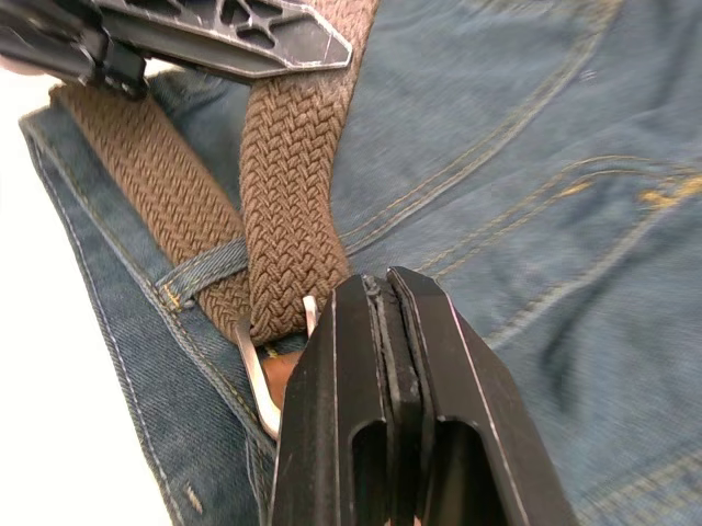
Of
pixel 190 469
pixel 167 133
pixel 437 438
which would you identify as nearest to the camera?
pixel 437 438

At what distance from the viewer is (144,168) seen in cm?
13.6

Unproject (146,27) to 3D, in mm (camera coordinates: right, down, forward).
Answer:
(-56, -63, 116)

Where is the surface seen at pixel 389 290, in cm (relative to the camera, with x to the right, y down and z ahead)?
(0.7, 0.6, 8.1)

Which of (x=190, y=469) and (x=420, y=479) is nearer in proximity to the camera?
(x=420, y=479)

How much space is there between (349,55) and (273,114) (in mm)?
27

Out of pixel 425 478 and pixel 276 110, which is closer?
pixel 425 478

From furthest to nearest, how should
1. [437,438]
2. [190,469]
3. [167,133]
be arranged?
[167,133], [190,469], [437,438]

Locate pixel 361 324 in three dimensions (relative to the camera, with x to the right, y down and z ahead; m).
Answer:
(0.002, 0.011, 0.070)

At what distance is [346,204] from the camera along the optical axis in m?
0.136

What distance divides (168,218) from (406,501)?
0.105 meters

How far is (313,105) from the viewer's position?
0.121m

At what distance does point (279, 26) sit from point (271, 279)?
2.73 inches

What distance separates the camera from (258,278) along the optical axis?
0.339 feet

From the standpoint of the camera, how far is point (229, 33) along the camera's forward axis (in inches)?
4.46

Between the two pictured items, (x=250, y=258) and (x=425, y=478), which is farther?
(x=250, y=258)

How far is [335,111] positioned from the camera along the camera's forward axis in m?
0.121

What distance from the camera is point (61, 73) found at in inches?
4.64

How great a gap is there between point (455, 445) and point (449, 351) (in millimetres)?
13

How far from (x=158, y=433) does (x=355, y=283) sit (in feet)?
0.216

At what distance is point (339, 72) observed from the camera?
120mm

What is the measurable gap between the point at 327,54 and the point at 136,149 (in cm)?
7.0

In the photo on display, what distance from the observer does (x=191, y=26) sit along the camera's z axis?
4.45 inches
